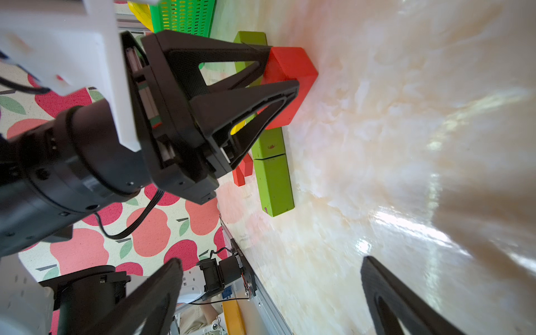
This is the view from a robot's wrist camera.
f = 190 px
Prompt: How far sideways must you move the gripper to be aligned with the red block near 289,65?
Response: right: 1.4 centimeters

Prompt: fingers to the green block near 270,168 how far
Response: 11.7 centimeters

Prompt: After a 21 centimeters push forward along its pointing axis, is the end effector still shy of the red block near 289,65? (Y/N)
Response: N

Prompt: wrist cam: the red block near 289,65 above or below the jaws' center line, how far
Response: up: 8.5 centimeters

